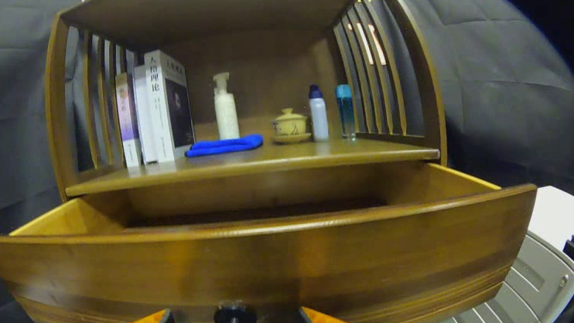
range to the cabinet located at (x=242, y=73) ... 62 cm
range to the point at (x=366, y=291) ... 14 cm
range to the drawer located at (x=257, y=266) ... 13 cm
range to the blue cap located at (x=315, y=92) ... 53 cm
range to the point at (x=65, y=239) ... 11 cm
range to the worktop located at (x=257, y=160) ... 31 cm
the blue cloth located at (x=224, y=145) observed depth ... 48 cm
